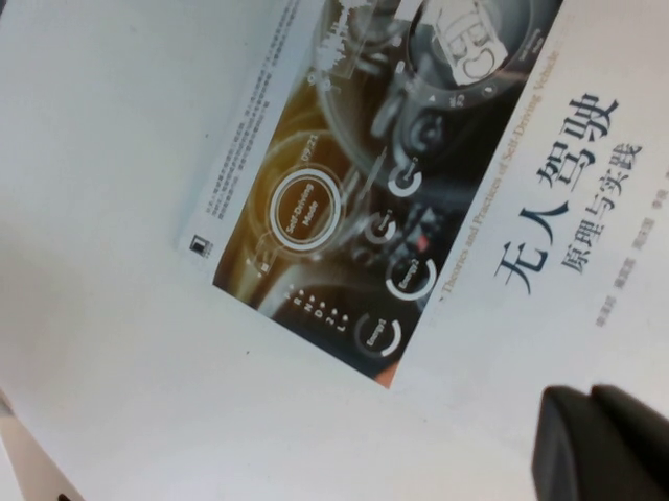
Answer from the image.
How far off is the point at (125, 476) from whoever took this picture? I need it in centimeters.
34.3
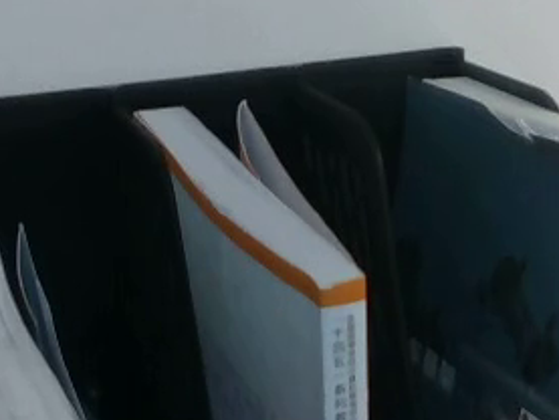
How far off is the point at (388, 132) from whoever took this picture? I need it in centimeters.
56.0
